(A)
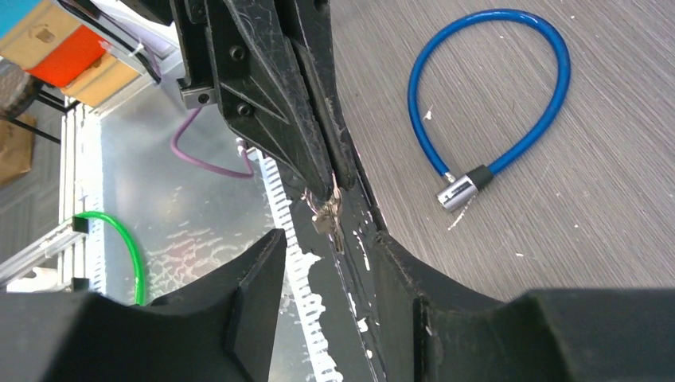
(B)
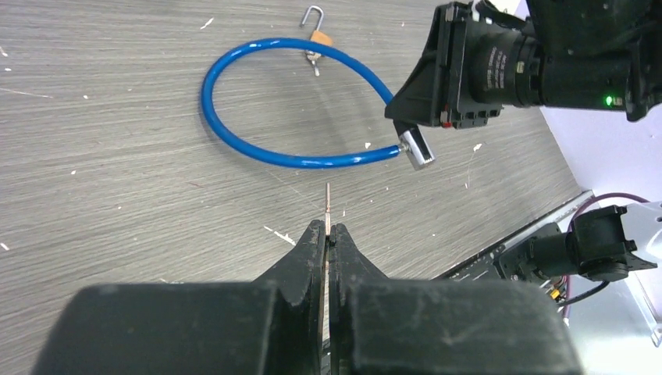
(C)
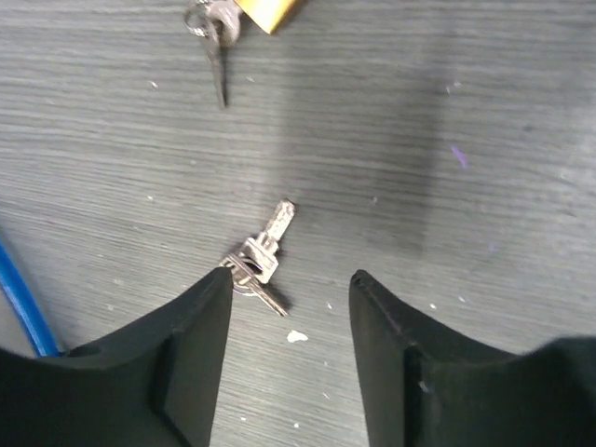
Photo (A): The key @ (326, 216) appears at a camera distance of 161 mm.
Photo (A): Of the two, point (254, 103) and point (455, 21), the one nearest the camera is point (254, 103).
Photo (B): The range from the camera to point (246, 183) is 348 mm.
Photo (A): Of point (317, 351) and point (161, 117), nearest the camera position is point (317, 351).
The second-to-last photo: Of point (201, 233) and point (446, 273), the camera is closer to point (201, 233).
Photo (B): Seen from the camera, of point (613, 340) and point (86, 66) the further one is point (613, 340).
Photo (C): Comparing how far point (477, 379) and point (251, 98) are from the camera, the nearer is point (477, 379).
